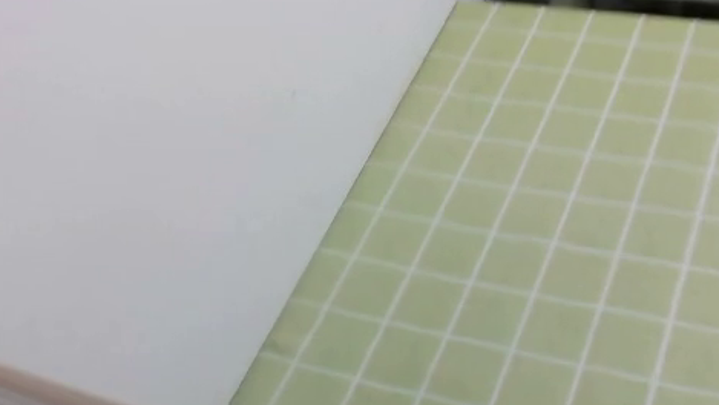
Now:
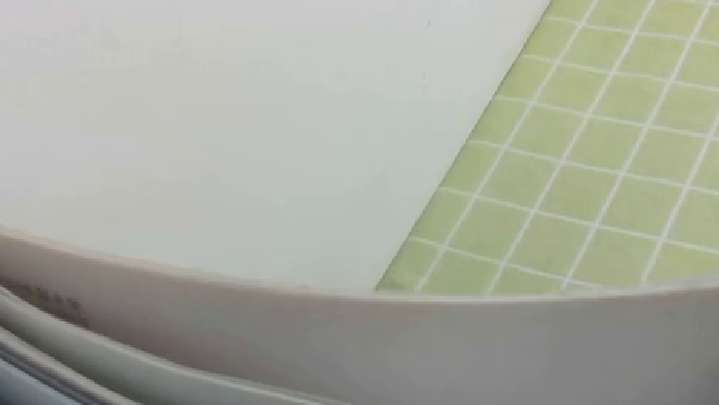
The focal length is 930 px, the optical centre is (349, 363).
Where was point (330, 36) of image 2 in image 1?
[198, 105]
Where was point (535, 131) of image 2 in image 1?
[409, 194]
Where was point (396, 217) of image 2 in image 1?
[276, 280]
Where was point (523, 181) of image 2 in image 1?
[399, 243]
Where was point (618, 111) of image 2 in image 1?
[486, 174]
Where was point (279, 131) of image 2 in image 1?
[150, 198]
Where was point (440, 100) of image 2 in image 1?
[314, 166]
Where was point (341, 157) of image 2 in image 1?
[215, 223]
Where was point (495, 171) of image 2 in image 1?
[373, 233]
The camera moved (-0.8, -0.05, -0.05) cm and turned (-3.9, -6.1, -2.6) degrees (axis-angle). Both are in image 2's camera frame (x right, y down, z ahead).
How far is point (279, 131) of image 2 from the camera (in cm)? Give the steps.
In image 1: (150, 198)
Lens distortion: small
Without the rotation = (150, 198) rotated by (3.9, 6.1, 2.6) degrees = (259, 128)
Disparity in x = 259 - 279 = -20 px
Pixels from centre = 259 - 349 = -90 px
Depth = (focal length * move right - pixels from centre * move ahead) / disparity = (930 * (-0.8) - (-90) * (-0.05)) / (-20) = (-744 - 4.5) / (-20) = -748.5 / (-20) = 37.4 cm
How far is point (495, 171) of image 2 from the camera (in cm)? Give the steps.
In image 1: (373, 233)
Lens distortion: small
Without the rotation = (373, 233) rotated by (3.9, 6.1, 2.6) degrees = (481, 170)
Disparity in x = 481 - 495 = -14 px
Pixels from centre = 481 - 349 = 132 px
Depth = (focal length * move right - pixels from centre * move ahead) / disparity = (930 * (-0.8) - 132 * (-0.05)) / (-14) = (-744 - (-6.6)) / (-14) = -737.4 / (-14) = 52.7 cm
